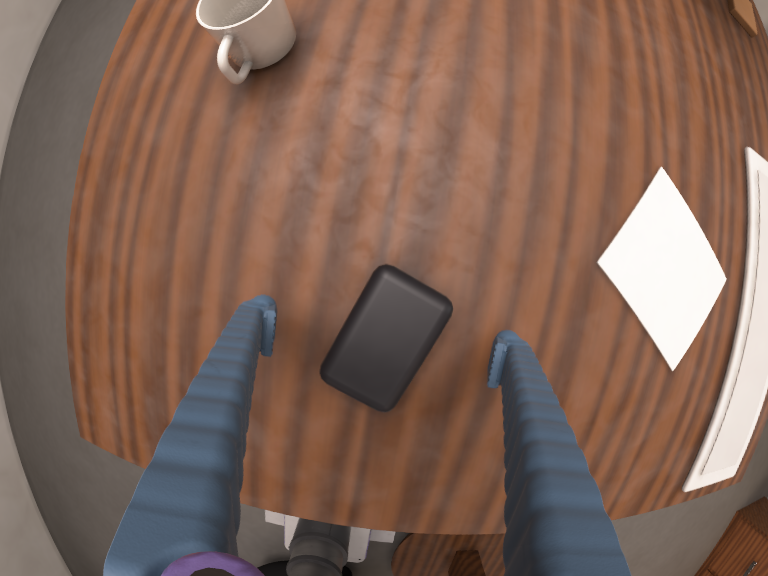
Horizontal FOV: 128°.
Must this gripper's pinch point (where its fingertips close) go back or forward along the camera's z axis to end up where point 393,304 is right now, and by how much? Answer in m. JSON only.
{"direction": "forward", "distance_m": 0.026}

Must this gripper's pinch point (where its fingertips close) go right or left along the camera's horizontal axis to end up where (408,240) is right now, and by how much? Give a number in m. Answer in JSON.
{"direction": "right", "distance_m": 0.025}

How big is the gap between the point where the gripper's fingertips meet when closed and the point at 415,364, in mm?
54

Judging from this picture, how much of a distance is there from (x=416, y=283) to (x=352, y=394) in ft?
0.42

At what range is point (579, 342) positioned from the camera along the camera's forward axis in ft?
1.18

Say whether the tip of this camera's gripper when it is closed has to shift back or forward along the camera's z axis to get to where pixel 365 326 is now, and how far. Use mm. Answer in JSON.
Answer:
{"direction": "forward", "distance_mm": 28}

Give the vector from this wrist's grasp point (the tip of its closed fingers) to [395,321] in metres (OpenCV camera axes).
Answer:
(0.011, -0.014, 0.027)

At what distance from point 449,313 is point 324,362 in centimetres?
13.4

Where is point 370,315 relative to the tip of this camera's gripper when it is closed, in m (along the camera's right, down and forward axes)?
(-0.013, -0.019, 0.027)

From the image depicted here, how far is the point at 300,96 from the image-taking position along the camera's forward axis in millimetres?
336

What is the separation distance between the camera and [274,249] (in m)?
0.35

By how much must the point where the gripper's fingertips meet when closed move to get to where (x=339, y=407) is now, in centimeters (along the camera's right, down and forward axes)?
(-4.9, 8.8, 6.7)

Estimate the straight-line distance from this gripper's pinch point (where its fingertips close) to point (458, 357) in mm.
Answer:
105

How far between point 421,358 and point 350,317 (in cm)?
8.0

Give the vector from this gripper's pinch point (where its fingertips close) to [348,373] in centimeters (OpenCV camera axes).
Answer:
(-3.5, 3.9, 3.2)

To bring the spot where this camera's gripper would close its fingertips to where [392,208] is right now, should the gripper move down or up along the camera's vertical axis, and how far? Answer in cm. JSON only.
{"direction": "up", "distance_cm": 12.7}

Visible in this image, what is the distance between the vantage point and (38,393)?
1185mm

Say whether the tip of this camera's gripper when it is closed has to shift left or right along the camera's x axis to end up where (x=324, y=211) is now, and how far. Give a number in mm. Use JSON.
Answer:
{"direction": "left", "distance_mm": 61}

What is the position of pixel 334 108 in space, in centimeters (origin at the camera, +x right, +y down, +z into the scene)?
(-5.4, -19.5, 33.7)

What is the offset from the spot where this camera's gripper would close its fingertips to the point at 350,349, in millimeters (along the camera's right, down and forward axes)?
(-32, 14, 30)
